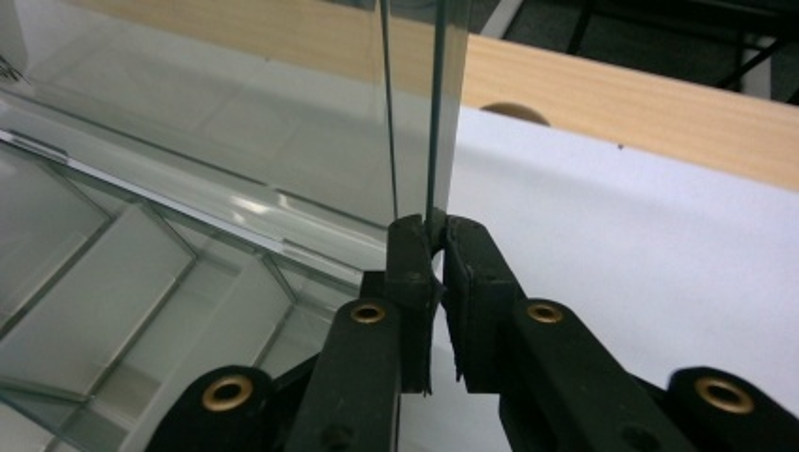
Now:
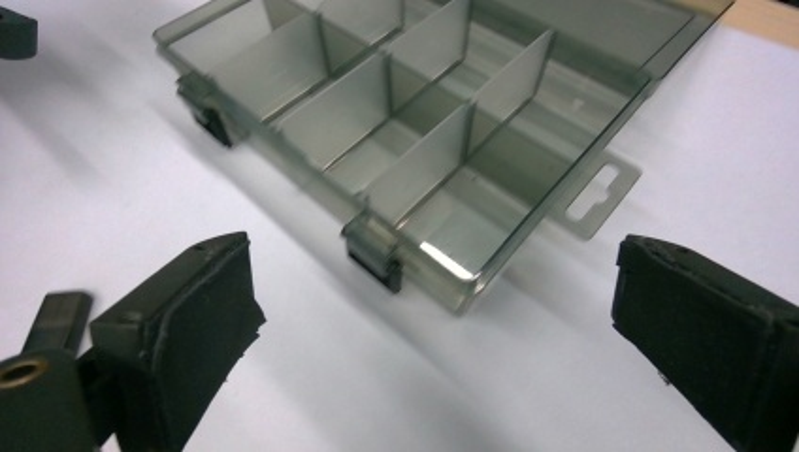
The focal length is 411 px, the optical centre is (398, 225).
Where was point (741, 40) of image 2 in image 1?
[542, 137]
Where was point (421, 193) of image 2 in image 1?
out of view
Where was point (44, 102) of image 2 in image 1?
out of view
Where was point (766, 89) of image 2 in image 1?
[580, 204]
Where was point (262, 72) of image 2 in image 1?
out of view
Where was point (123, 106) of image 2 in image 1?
out of view
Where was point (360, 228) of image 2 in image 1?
out of view
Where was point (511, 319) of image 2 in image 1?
out of view
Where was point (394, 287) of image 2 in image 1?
out of view
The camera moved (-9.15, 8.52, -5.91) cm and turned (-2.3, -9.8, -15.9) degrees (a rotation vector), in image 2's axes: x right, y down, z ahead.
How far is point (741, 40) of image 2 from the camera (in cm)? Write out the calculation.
Same point in image 1: (542, 137)
Lens distortion: small
Without the rotation = (542, 137) rotated by (2.3, 9.8, 15.9) degrees = (651, 169)
Shift in y = 169 - 40 = 129 px
Pixels from centre = 169 - 225 = -56 px
Depth = (focal length * move down - pixels from centre * move ahead) / shift = (411 * 8.52 - (-56) * (-5.91)) / 129 = (3501.72 - 330.96) / 129 = 3170.76 / 129 = 24.6 cm
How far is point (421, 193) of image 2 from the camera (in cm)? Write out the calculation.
Same point in image 1: out of view, so can't triangulate
Depth: about 18.4 cm
